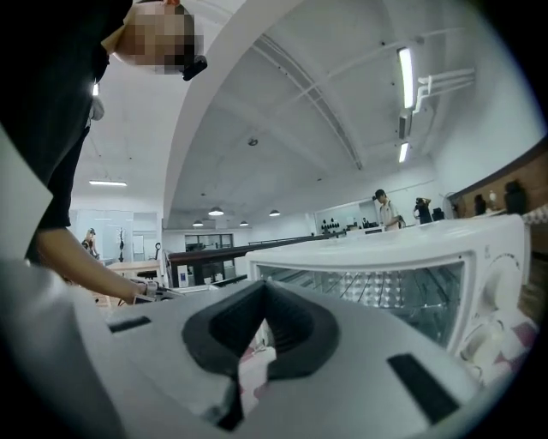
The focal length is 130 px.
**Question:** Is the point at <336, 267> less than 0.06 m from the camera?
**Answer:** Nope

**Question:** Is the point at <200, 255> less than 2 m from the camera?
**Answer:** Yep

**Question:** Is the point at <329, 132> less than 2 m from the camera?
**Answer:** Nope

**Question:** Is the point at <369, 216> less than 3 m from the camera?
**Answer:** Nope

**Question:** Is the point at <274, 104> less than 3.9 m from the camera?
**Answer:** Yep

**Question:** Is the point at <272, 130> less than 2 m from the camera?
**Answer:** Nope

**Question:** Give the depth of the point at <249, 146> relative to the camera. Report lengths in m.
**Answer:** Approximately 3.27 m

